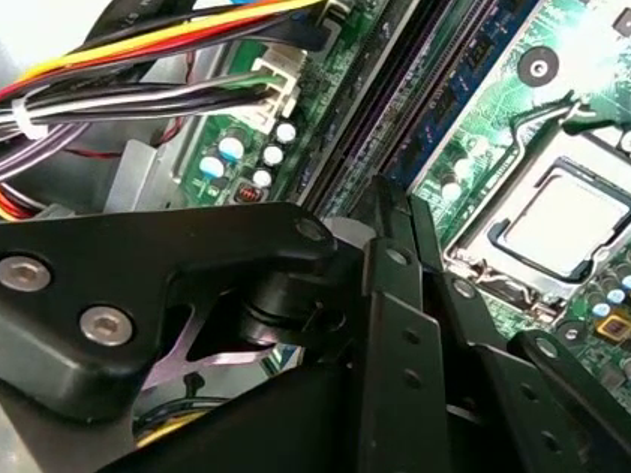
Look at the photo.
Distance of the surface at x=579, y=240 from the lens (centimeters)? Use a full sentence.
The surface at x=579, y=240 is at a depth of 19.5 centimeters.
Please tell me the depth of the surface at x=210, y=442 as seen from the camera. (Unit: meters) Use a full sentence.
Relative to the camera, the surface at x=210, y=442 sits at a depth of 0.069 meters.
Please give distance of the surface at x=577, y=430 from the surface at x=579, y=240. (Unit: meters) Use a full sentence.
The segment joining the surface at x=577, y=430 and the surface at x=579, y=240 has a length of 0.104 meters.
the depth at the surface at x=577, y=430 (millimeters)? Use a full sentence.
The distance between the lens and the surface at x=577, y=430 is 105 millimeters.
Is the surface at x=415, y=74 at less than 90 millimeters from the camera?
No.
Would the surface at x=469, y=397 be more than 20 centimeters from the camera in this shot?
No.
